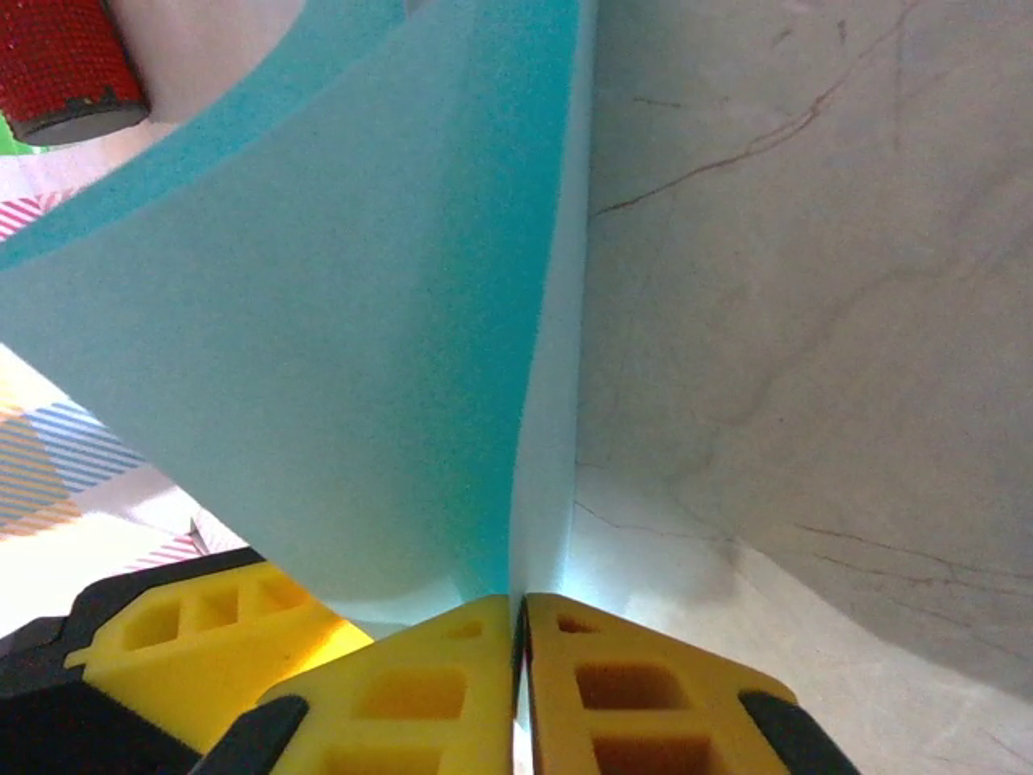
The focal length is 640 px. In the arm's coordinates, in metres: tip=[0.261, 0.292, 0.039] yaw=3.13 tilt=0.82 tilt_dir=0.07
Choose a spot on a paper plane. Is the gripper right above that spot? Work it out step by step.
Paper plane: pixel (355, 372)
Spot straight below the gripper: (642, 533)
Offset right in the image ≈ -0.034 m
Offset up in the image ≈ 0.031 m
Image right, in the arm's axes = (cos(yaw), sin(yaw)) = (cos(3.13), sin(3.13)) = (-1.000, 0.012)
Image up, in the arm's axes = (-sin(yaw), cos(yaw)) = (-0.012, -1.000)
Move = offset right × image right + offset up × image up = -0.034 × (-1.000, 0.012) + 0.031 × (-0.012, -1.000) = (0.034, -0.031) m
Goal = tip + move = (0.261, 0.292) + (0.034, -0.031) = (0.295, 0.261) m
Distance to move = √(0.034² + (-0.031)²) = 0.046 m
Lined up (within 0.02 m)? 0.046 ≥ 0.02, so no
